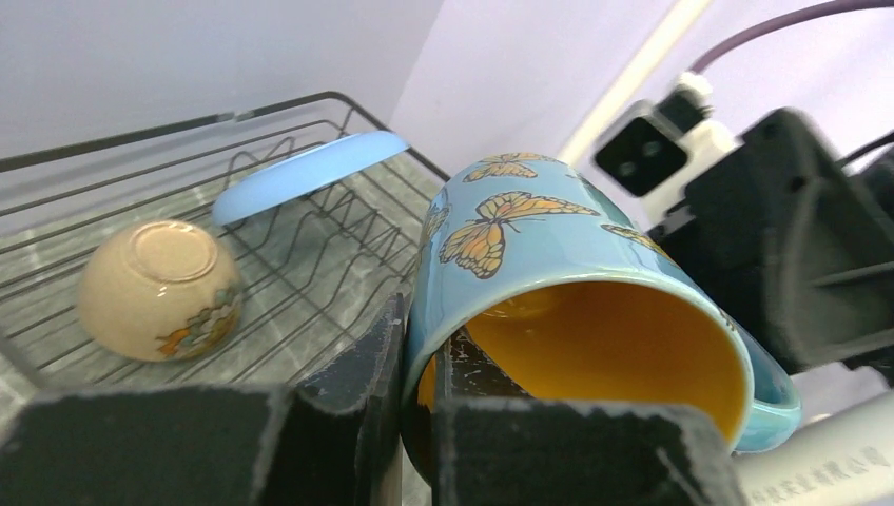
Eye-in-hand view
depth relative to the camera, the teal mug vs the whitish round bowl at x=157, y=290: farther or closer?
Closer.
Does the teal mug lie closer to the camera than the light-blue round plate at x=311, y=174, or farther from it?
Closer.
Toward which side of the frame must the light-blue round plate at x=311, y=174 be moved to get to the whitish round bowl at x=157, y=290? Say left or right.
Left.
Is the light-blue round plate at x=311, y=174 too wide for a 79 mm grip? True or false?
False.
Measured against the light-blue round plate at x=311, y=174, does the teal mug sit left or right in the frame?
Right.
